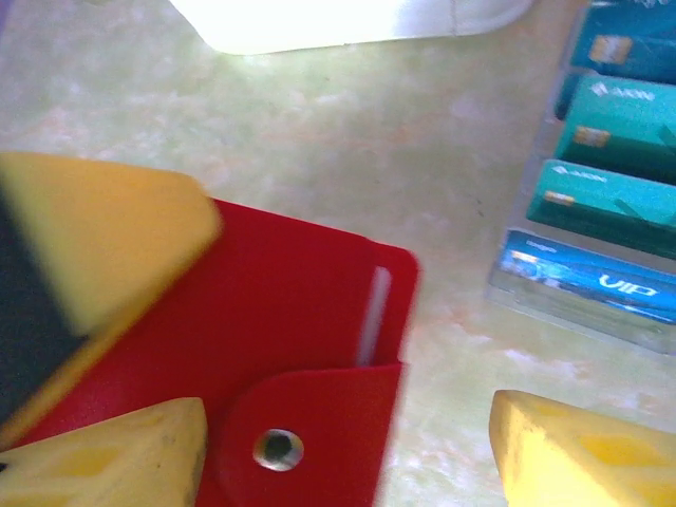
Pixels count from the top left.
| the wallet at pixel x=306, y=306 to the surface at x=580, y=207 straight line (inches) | 6 |
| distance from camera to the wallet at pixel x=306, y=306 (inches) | 4 |
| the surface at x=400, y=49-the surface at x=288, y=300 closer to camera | surface at x=288, y=300 |
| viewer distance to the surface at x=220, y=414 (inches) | 4 |
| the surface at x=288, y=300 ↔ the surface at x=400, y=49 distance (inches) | 9 |
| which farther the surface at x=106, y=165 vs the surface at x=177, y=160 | surface at x=177, y=160 |
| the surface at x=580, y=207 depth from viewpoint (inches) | 7 |
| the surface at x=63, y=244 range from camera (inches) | 3 |
